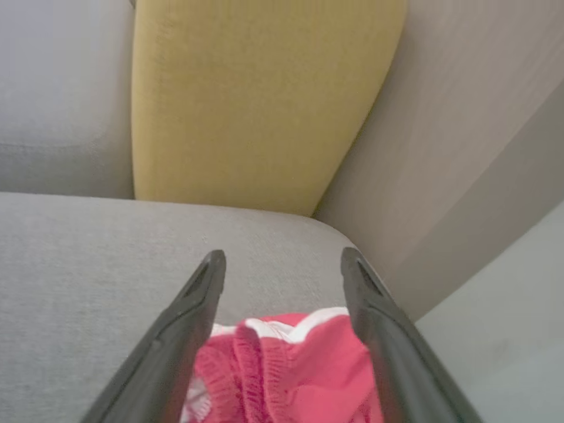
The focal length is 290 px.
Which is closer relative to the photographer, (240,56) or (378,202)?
(240,56)

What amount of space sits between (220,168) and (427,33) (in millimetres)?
320

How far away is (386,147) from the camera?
1.423 feet

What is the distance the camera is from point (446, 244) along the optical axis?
36.8 centimetres

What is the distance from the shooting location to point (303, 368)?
0.168 metres

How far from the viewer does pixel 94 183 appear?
0.415 m

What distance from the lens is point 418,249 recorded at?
1.246 feet

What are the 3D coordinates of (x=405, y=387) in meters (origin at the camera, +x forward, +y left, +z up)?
(0.058, -0.026, -0.037)

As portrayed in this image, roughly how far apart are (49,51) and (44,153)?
29.2 centimetres

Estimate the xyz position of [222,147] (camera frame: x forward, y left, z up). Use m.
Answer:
(0.374, 0.076, 0.080)

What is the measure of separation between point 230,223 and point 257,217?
0.043 m

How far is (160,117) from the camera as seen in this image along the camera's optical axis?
35.1cm

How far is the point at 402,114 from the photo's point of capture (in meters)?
0.414

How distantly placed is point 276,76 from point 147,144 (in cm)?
18.6

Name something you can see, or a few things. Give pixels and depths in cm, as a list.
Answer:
- garment [284,371]: 16.1 cm
- beige wall panel [478,147]: 32.0 cm

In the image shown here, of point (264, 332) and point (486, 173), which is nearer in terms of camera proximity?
point (264, 332)

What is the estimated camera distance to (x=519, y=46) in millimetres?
289

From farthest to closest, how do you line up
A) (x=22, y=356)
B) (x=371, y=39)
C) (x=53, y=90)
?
(x=53, y=90) > (x=371, y=39) > (x=22, y=356)
